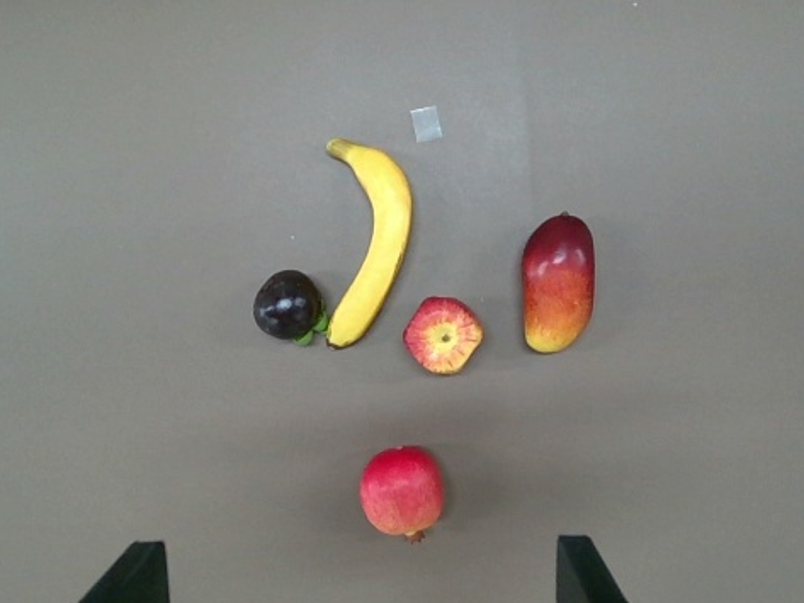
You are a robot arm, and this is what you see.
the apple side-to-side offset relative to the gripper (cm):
4 to the right
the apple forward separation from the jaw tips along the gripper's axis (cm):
40
